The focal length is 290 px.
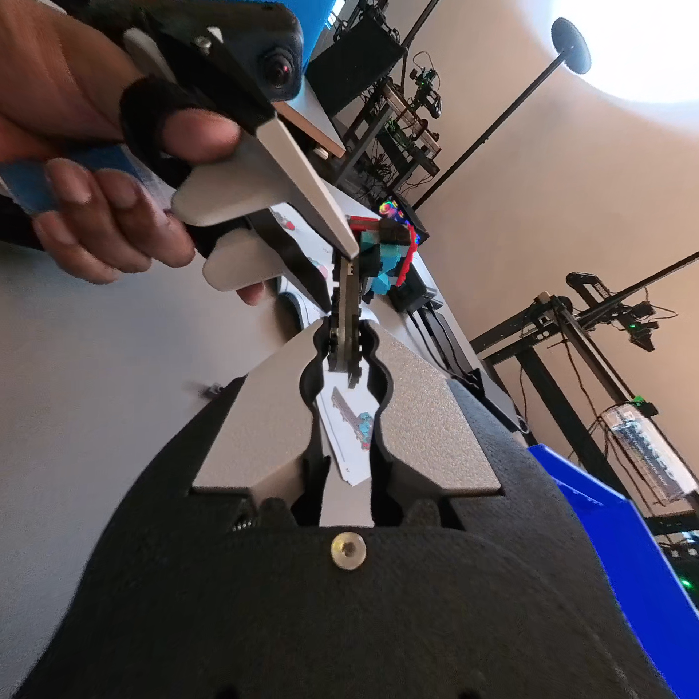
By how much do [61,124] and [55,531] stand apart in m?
0.17

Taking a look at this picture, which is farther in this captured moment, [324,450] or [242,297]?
[324,450]

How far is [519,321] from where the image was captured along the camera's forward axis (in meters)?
1.52

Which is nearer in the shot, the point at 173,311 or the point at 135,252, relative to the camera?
the point at 135,252

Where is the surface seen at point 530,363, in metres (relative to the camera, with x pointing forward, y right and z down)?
(1.982, 1.222, 0.097)

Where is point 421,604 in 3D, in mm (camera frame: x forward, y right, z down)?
(45, 11, 39)

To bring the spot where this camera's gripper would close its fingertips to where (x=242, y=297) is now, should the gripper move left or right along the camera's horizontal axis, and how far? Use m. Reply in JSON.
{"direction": "left", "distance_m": 0.070}

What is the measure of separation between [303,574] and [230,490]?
0.081 feet

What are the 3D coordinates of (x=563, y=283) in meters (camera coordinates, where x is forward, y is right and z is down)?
(2.237, 1.634, -0.507)

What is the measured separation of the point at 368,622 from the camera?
0.04 metres

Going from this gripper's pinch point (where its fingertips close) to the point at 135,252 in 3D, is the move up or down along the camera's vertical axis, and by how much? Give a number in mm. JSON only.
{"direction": "up", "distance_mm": 37}

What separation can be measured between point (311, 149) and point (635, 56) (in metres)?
2.66

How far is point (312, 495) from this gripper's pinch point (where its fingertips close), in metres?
0.13

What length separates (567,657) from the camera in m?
0.04

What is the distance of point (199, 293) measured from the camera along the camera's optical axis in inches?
9.07

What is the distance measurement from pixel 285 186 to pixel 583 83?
3368mm

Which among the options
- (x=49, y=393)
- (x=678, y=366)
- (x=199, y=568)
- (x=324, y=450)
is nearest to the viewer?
(x=199, y=568)

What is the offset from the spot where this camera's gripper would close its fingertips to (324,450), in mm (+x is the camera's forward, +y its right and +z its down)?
(79, -18, 95)

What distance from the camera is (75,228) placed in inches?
5.33

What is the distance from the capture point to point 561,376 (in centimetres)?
216.9

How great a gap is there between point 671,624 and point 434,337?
432 millimetres

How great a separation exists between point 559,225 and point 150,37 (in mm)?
2860

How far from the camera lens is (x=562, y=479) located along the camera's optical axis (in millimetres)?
318

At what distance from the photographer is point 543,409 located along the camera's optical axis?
2.25 metres

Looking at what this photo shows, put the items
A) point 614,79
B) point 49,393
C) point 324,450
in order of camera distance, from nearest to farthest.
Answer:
point 49,393 < point 324,450 < point 614,79

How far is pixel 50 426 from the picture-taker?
0.14 m

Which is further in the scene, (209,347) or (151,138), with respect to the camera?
(209,347)
